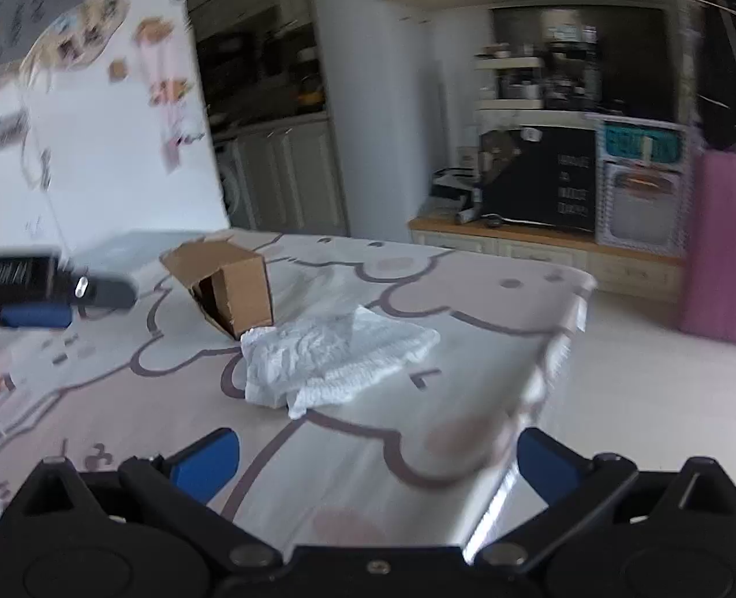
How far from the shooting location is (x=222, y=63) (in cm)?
310.6

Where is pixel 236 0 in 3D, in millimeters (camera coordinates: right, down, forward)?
(-912, -2066, 2343)

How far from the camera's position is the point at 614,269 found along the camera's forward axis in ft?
5.765

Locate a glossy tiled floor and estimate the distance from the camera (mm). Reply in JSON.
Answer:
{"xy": [661, 444], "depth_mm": 1027}

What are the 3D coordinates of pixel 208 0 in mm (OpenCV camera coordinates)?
(-1195, -2237, 2477)

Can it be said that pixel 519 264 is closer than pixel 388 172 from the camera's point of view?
Yes

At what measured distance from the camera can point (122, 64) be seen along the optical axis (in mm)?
1021

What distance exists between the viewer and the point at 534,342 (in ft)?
1.187

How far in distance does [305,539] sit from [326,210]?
2.551m

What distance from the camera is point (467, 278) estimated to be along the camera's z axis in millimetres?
503

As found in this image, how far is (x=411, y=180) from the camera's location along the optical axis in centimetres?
230.0

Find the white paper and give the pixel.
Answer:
(332, 358)

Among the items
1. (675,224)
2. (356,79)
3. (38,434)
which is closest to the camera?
(38,434)

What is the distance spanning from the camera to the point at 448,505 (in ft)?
0.742

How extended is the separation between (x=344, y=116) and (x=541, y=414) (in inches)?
88.57

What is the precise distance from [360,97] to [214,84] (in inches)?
75.75

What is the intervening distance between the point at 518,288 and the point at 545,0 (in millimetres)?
2110

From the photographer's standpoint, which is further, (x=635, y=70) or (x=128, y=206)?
(x=635, y=70)

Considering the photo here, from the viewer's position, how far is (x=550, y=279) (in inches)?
18.51

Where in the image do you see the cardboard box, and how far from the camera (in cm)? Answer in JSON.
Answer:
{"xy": [228, 286], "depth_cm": 42.8}
